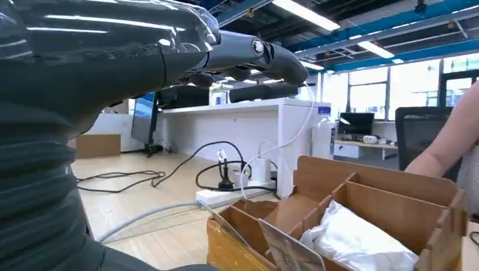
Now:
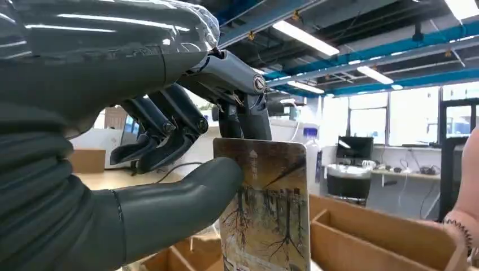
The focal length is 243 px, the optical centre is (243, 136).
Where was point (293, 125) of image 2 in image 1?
[307, 104]
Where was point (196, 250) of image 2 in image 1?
[248, 209]
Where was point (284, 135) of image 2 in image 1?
[300, 113]
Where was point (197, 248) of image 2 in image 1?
[248, 207]
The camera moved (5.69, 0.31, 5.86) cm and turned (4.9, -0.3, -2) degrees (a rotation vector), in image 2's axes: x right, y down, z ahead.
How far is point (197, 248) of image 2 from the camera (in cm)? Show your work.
Match in image 1: (248, 207)
Lens distortion: small
With the camera's turn undone = (248, 207) rotated by (-4.9, 0.3, 2) degrees = (247, 230)
Shift in x = 247 - 197 = 50 px
Pixels from centre = 247 - 243 = 4 px
Depth = (focal length * move right - pixels from centre * move ahead) / shift = (243 * 5.69 - 4 * 5.86) / 50 = (1382.67 - 23.44) / 50 = 1359.23 / 50 = 27.2 cm
